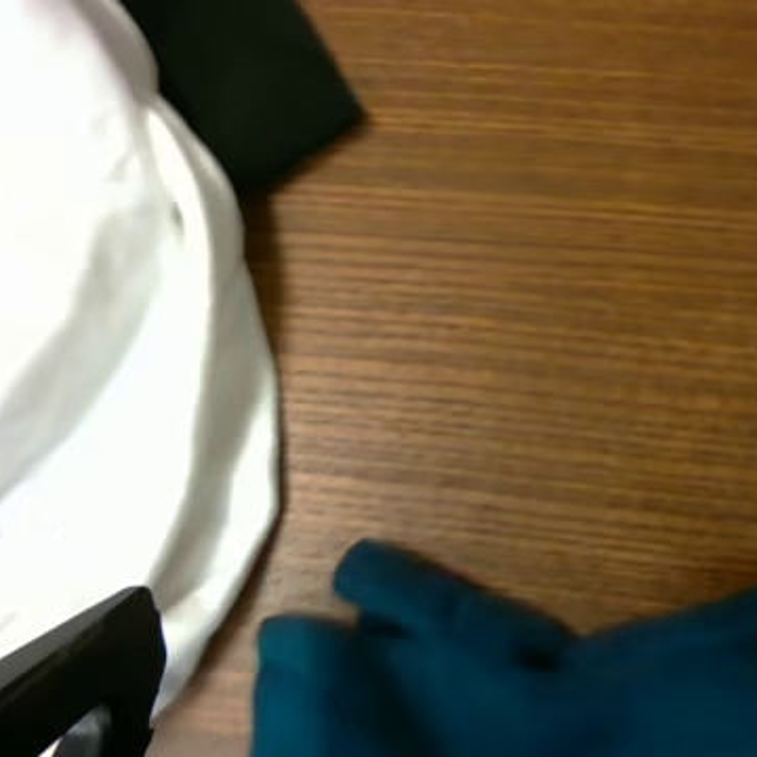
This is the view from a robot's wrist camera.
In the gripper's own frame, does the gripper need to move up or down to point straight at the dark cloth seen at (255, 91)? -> In the gripper frame, pointing straight at the dark cloth seen at (255, 91) requires the gripper to move up.
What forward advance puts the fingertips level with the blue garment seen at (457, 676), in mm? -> Still 26 millimetres.
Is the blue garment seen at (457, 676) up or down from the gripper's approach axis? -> For pointing at the blue garment seen at (457, 676), the required vertical shift in the gripper's frame is down.
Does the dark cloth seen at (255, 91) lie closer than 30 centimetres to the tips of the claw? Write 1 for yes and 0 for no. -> 1
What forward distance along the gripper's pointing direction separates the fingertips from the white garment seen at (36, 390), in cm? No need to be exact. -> The white garment seen at (36, 390) is 5 centimetres ahead.
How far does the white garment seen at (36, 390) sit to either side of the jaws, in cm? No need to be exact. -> Something like 9 centimetres left.
